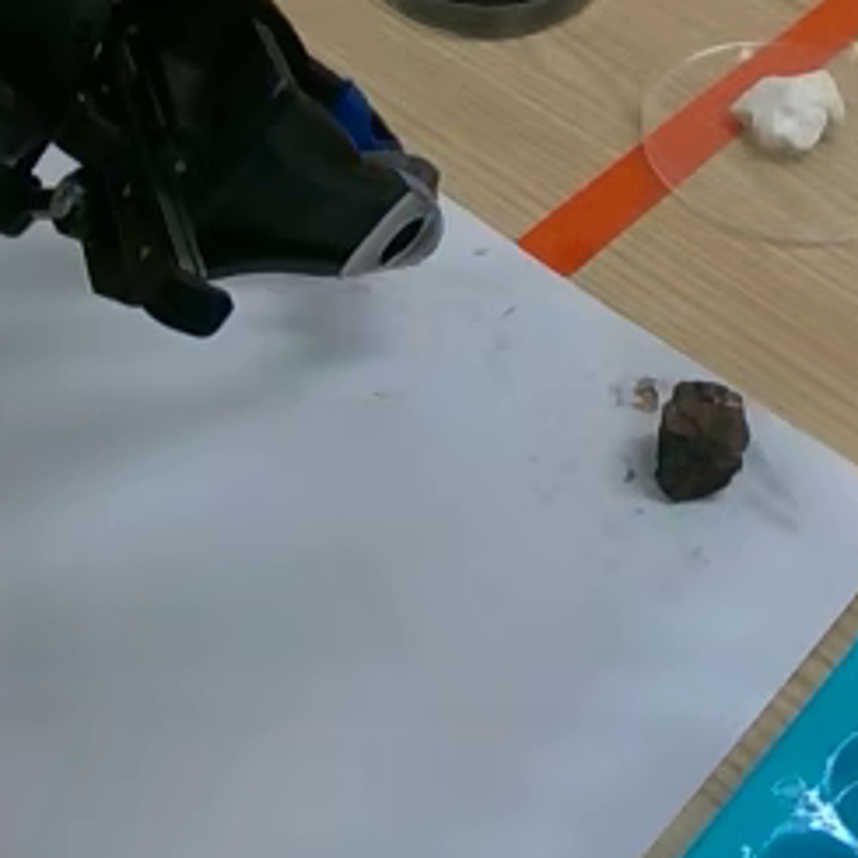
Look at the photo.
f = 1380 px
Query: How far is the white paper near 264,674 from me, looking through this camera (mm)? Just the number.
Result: 304
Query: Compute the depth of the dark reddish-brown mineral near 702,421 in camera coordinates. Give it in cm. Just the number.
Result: 33.0
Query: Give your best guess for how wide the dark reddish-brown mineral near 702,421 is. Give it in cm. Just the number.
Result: 2.1
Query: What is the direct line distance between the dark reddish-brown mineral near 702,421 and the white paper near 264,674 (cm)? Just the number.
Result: 11.6
